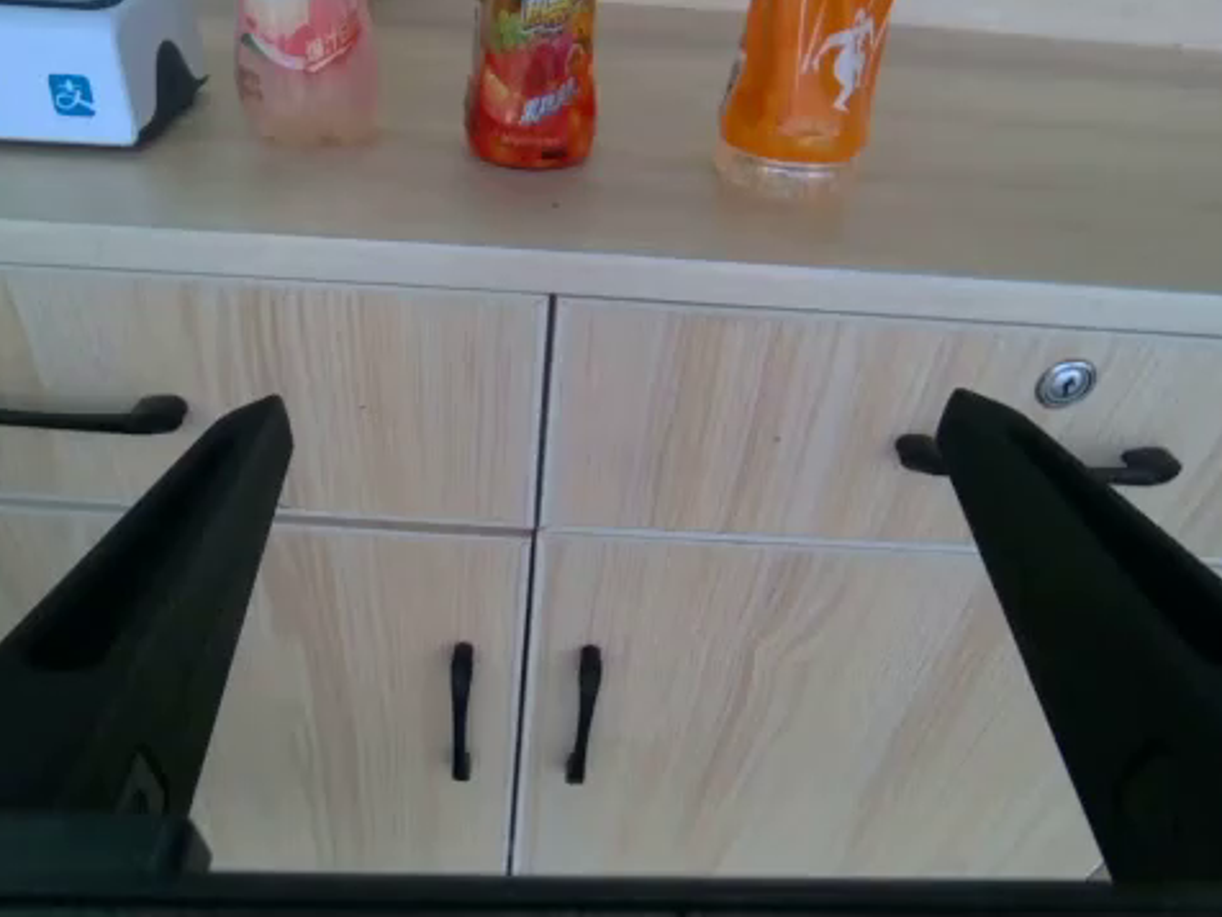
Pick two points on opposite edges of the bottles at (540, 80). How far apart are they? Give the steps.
Real size ≈ 5.1 cm
Endpoints: (471, 80), (594, 80)
Size in pixels = 594 - 471 = 123 px
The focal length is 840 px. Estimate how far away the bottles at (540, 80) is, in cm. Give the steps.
Distance = focal length × real size / size in pixels = 840 × 5.1 / 123 = 34.8 cm
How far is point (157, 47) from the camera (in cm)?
35.2
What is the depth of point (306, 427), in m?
0.34
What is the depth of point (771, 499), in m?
0.37
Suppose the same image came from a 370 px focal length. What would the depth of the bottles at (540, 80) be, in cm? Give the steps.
Distance = focal length × real size / size in pixels = 370 × 5.1 / 123 = 15.3 cm
